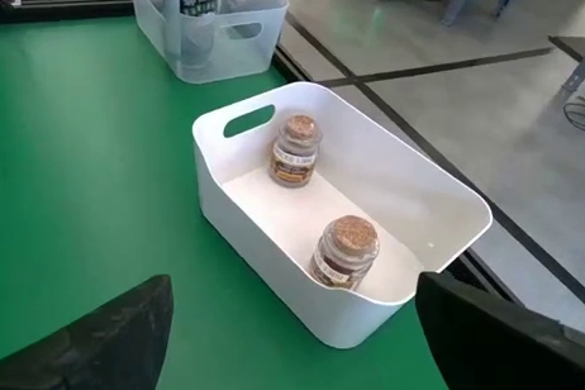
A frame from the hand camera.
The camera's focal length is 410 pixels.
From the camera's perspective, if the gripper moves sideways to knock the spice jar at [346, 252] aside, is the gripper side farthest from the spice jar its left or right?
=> Left
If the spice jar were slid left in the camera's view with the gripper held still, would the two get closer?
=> Yes
